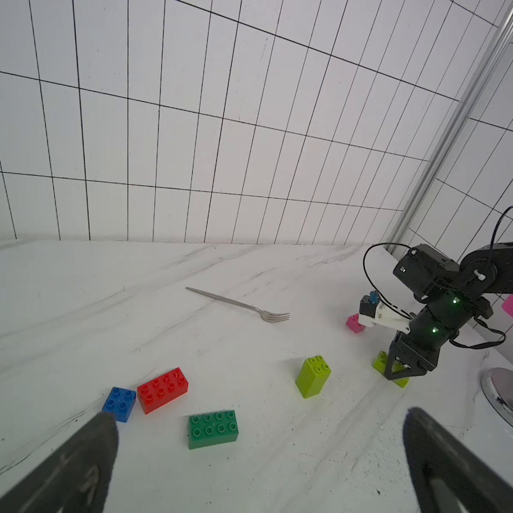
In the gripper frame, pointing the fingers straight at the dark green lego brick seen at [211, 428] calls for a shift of 5.3 centimeters to the left and 26.2 centimeters down.
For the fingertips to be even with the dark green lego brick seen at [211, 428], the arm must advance 17.5 centimeters.
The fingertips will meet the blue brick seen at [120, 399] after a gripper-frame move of 17.2 centimeters to the left, 23.4 centimeters down and 19.3 centimeters forward.
